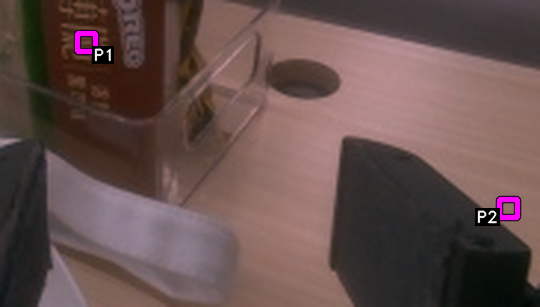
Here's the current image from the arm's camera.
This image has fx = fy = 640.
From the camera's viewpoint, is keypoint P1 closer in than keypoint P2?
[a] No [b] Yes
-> [b] Yes
